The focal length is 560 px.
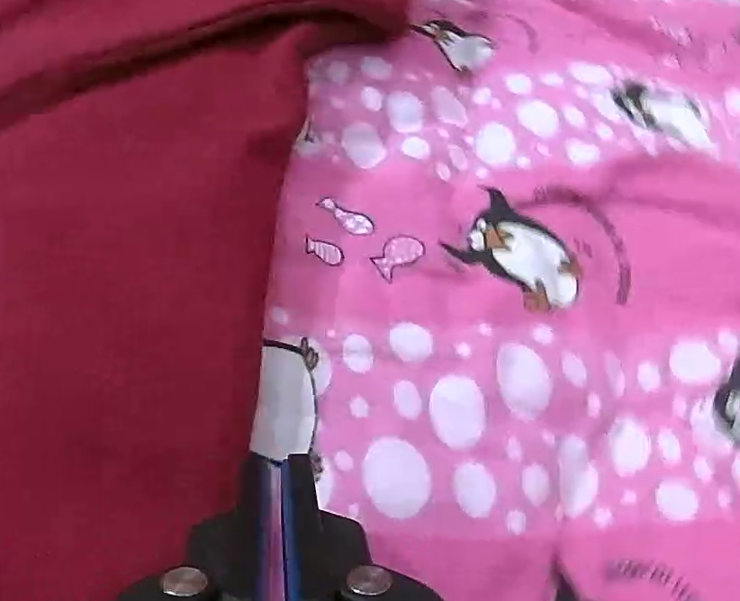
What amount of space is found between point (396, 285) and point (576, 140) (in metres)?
0.100

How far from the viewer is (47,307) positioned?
17.9 cm

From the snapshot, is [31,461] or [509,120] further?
[509,120]

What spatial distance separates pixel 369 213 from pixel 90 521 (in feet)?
0.468

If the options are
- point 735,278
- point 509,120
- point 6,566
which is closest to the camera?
point 6,566

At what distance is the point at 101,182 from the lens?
213 millimetres

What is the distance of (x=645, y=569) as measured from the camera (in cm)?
13.4

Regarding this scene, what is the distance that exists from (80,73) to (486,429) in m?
0.271

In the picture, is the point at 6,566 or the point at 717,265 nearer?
the point at 6,566

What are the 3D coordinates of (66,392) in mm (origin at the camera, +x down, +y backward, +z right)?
(29, -157, -97)

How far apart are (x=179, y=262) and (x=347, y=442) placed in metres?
0.083

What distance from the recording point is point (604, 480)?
15.4cm

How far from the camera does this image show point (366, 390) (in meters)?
0.164

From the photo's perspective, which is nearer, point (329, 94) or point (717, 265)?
point (717, 265)

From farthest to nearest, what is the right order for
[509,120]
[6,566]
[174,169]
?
[509,120] → [174,169] → [6,566]

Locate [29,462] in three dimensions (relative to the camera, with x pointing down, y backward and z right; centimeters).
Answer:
(5.2, -14.6, -10.7)

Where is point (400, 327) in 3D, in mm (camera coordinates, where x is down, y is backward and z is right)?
(9, -177, 10)

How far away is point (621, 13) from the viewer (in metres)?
0.252

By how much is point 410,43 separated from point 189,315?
17.6 centimetres

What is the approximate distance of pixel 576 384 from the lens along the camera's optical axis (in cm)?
16.8

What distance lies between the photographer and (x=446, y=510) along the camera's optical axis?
0.144 m

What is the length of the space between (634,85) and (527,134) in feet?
0.212

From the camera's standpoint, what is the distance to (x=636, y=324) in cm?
18.1
